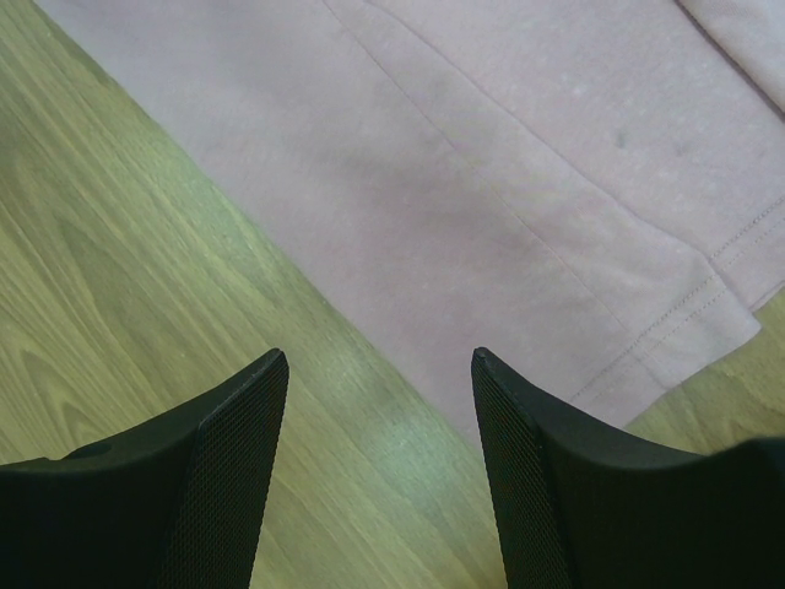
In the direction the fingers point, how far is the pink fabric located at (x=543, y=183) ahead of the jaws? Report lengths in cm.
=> around 8.7 cm
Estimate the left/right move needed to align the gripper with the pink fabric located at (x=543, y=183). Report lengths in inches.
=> right by 2.8 in
